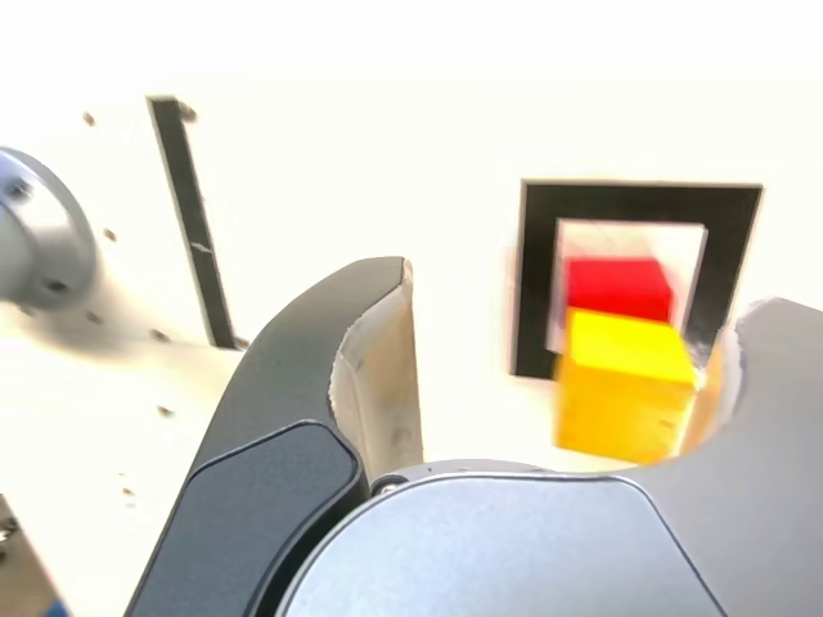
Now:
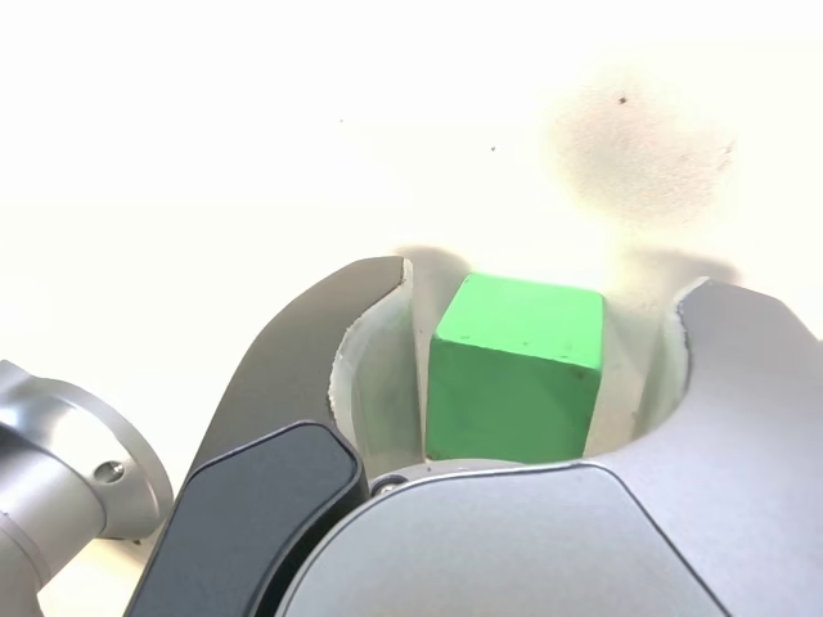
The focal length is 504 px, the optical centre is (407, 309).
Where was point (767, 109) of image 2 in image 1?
out of view
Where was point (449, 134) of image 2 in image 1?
out of view
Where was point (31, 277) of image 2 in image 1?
out of view
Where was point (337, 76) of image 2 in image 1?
out of view
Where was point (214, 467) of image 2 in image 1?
on the gripper
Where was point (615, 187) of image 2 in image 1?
out of view
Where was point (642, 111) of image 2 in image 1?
out of view
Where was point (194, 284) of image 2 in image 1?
out of view
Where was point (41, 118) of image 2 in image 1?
out of view
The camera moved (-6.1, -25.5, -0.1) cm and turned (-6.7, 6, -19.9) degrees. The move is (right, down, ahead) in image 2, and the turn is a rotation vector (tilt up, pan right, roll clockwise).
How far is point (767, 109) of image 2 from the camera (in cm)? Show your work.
Same point in image 1: out of view, so can't triangulate
Estimated depth ≈ 11.5 cm
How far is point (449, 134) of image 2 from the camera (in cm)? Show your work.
Same point in image 1: out of view, so can't triangulate
Estimated depth ≈ 14.1 cm
